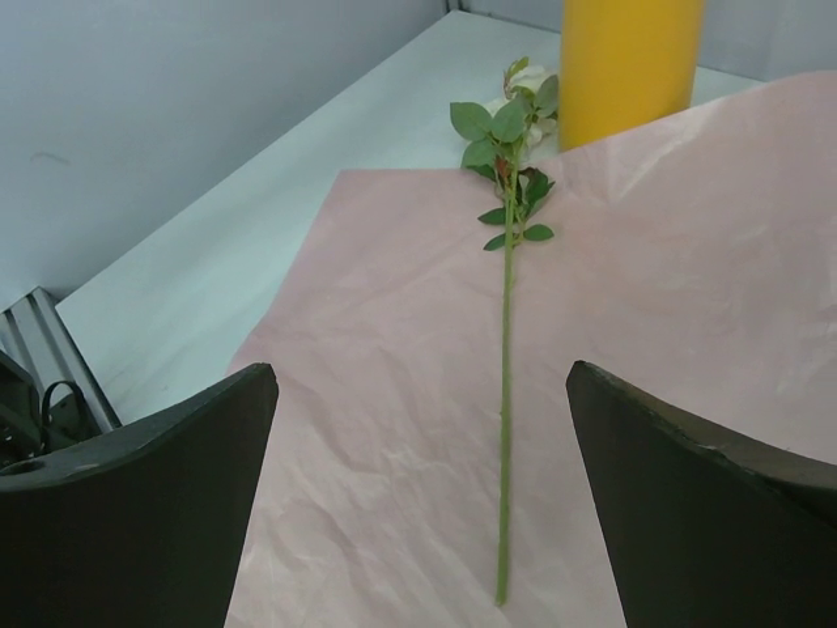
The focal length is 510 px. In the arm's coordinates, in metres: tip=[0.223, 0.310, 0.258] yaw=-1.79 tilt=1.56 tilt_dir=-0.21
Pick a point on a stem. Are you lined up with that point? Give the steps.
Stem: pixel (501, 594)
Where the gripper would land if it went straight down: (513, 556)
Gap right in the picture: about -0.011 m
Gap up in the picture: about -0.022 m
Picture right, in the arm's axes = (cos(yaw), sin(yaw)) = (cos(-1.79), sin(-1.79)) = (-0.217, -0.976)
Picture up, in the arm's axes = (-sin(yaw), cos(yaw)) = (0.976, -0.217)
Move = gap right * picture right + gap up * picture up = -0.011 * (-0.217, -0.976) + (-0.022) * (0.976, -0.217) = (-0.019, 0.016) m
Goal = tip + move = (0.223, 0.310) + (-0.019, 0.016) = (0.204, 0.326) m
Distance to move = sqrt((-0.019)^2 + 0.016^2) = 0.025 m
Lined up (within 0.02 m)? 0.025 >= 0.02, so no
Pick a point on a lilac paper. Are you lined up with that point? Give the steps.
Lilac paper: pixel (684, 278)
Where the gripper would land if it went straight down: (513, 556)
Gap right in the picture: about 0.160 m
Gap up in the picture: about 0.194 m
Picture right, in the arm's axes = (cos(yaw), sin(yaw)) = (cos(-1.79), sin(-1.79)) = (-0.217, -0.976)
Picture up, in the arm's axes = (-sin(yaw), cos(yaw)) = (0.976, -0.217)
Move = gap right * picture right + gap up * picture up = 0.160 * (-0.217, -0.976) + 0.194 * (0.976, -0.217) = (0.155, -0.198) m
Goal = tip + move = (0.223, 0.310) + (0.155, -0.198) = (0.378, 0.112) m
Distance to move = sqrt(0.155^2 + (-0.198)^2) = 0.251 m
Lined up (within 0.02 m)? 0.251 >= 0.02, so no
